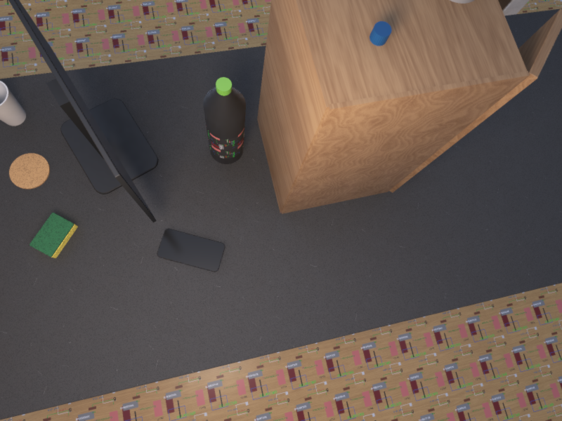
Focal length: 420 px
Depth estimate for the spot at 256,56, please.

46.1 inches

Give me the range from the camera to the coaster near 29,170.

40.1 inches

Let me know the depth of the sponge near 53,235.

37.9 inches

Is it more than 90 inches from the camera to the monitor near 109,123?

no

